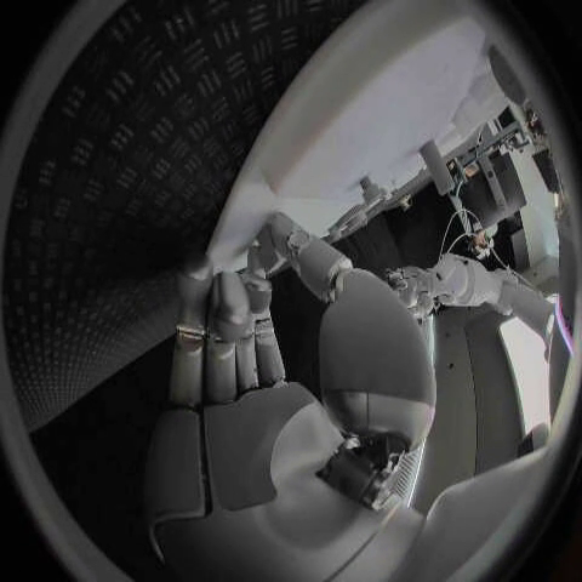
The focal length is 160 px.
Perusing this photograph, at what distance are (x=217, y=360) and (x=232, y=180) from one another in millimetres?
73

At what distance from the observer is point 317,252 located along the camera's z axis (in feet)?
0.294

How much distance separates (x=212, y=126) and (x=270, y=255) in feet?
0.257

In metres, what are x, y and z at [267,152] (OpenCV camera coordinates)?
(-0.007, -0.041, 0.053)

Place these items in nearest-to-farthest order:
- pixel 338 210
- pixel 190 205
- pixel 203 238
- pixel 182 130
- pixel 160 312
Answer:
pixel 182 130, pixel 190 205, pixel 203 238, pixel 160 312, pixel 338 210

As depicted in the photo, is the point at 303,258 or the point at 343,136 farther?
the point at 303,258

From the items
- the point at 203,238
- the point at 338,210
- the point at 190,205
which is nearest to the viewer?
the point at 190,205

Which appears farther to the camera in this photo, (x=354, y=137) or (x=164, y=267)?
(x=164, y=267)

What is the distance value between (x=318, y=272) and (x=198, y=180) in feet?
0.222

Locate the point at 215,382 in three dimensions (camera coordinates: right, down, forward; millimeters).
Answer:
(-39, 40, 79)

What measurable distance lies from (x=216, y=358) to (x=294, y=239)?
7.0 centimetres

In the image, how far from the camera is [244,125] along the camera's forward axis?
0.046m

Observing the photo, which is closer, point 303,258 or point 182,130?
point 182,130

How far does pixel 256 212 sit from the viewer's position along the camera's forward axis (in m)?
0.092

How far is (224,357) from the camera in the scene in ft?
0.273

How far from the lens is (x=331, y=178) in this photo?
72 mm

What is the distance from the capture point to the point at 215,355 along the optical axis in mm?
81

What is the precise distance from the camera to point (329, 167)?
0.062 meters

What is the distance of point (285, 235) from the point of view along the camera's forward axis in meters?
0.101

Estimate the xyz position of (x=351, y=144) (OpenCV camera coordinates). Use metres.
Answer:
(0.026, -0.047, 0.053)

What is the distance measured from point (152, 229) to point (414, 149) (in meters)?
0.178

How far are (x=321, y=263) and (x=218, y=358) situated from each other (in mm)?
69

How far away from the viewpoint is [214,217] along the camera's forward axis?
0.080m
